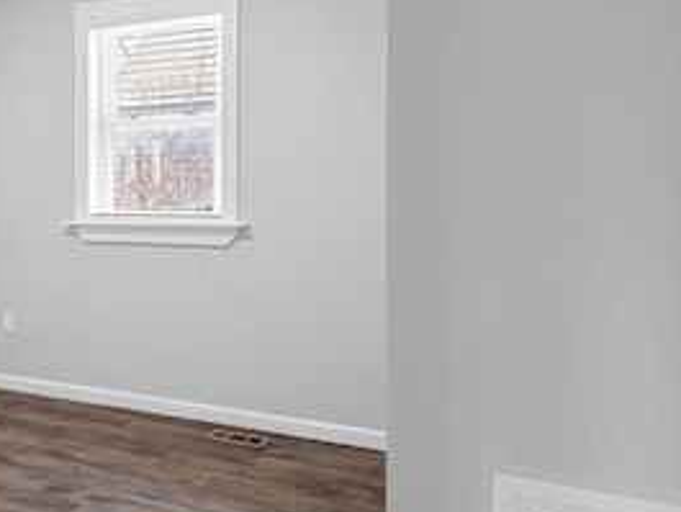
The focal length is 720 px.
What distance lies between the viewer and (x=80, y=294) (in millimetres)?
3988

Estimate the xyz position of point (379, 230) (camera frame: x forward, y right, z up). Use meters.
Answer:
(3.48, 0.15, 0.13)

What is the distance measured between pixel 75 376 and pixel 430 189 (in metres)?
3.24

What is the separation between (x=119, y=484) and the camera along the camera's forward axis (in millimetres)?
2939

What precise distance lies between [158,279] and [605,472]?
2867 millimetres

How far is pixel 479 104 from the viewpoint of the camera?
4.56 ft

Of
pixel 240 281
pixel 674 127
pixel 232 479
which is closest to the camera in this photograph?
pixel 674 127

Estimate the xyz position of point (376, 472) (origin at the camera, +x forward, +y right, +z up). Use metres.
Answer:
(3.26, 0.12, -0.92)

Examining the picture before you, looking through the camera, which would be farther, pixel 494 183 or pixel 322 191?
pixel 322 191

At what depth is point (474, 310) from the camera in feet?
4.70

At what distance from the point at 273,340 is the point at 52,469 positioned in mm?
1212

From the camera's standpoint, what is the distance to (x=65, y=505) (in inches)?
107

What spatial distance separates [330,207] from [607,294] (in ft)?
7.47

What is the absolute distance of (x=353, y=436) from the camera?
3.57 m

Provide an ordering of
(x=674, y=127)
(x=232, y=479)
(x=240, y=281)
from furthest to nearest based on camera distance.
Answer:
(x=240, y=281)
(x=232, y=479)
(x=674, y=127)

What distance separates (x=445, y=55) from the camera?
140 cm

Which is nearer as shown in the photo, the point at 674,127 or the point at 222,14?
the point at 674,127

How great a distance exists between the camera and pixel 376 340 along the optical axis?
3508 mm

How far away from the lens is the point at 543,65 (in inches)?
53.0

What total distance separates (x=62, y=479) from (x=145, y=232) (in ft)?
4.56

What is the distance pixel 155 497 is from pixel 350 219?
1529mm

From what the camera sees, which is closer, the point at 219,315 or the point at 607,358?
the point at 607,358

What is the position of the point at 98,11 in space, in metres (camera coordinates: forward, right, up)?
(3.79, -1.37, 1.39)
